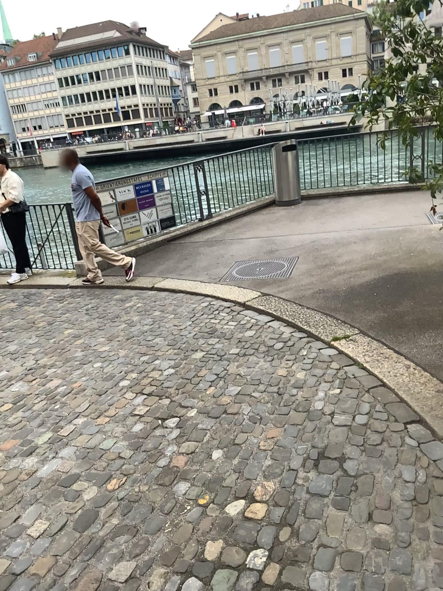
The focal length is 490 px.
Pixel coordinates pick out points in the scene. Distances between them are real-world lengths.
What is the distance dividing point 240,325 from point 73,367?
1.49m

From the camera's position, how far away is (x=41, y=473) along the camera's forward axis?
103 inches

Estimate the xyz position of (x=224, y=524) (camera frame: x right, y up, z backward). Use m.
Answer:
(0.01, -1.01, -2.11)

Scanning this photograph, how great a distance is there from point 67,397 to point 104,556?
159cm

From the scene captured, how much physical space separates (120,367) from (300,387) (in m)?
1.46

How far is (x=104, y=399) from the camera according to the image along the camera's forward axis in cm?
336

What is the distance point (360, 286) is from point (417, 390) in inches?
75.7

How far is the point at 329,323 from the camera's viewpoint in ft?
13.7

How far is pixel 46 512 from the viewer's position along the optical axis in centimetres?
232

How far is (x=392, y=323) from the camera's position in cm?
393

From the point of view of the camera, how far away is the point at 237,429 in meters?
2.81

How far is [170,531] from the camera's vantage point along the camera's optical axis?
6.92 ft

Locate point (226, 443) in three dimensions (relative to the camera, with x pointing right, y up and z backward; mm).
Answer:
(31, -843, -2688)

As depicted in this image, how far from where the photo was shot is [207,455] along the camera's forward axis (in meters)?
2.60

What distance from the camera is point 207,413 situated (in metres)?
3.03

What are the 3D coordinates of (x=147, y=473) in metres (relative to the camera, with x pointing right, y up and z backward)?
(-0.37, -0.94, -2.51)
